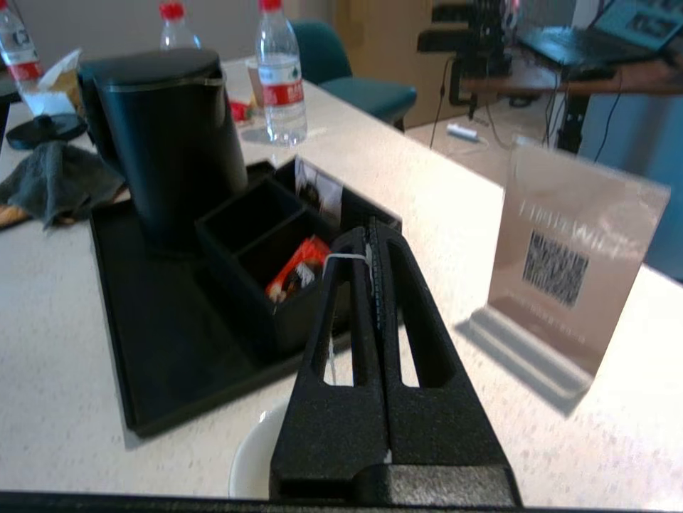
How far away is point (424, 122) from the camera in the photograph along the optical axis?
9.908ft

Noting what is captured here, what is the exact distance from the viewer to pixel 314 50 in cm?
178.7

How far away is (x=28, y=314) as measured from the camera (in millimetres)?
458

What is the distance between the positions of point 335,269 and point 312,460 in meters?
0.048

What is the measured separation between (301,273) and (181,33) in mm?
489

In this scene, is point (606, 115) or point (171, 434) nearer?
point (171, 434)

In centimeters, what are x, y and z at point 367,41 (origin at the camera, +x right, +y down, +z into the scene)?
(14.5, -120.7, 259.7)

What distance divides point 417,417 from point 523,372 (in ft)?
1.006

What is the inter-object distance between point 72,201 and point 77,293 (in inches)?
7.34

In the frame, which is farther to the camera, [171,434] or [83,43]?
[83,43]

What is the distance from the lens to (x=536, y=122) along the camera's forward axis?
8.821ft

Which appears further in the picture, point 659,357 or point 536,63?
point 536,63

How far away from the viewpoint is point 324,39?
5.912ft

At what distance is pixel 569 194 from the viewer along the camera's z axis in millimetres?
293

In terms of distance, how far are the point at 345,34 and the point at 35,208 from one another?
7.483 ft

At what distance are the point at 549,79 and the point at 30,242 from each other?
108.2 centimetres

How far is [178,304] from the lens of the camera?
44.1 cm

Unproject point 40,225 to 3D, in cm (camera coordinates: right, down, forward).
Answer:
(-39.9, -4.1, 60.1)

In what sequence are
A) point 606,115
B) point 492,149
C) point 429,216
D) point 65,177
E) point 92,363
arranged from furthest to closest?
point 492,149 → point 606,115 → point 65,177 → point 429,216 → point 92,363

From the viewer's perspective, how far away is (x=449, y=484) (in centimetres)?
6.4

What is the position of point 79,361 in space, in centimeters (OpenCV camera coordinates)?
(-23.1, 9.2, 39.9)

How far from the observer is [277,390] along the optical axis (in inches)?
14.00

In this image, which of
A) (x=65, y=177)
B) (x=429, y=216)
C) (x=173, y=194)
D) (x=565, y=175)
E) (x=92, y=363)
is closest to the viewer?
(x=565, y=175)
